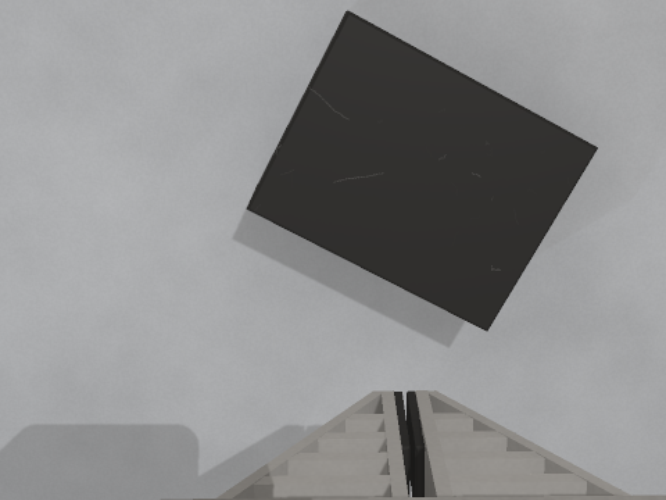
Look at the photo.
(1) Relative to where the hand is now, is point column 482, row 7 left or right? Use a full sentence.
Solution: From the hand's current position, point column 482, row 7 is to the right.
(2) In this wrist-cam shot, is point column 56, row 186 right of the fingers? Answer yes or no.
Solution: no
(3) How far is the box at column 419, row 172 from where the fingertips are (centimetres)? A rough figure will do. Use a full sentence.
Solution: The distance from the fingertips to the box at column 419, row 172 is 8 cm.
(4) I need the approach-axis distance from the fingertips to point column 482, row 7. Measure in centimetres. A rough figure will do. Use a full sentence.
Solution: Only counting the approach direction, point column 482, row 7 is forward of the fingertip plane by 10 cm.
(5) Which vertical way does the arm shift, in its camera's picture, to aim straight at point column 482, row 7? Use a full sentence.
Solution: To be aimed dead at point column 482, row 7, I should move in my camera view up.
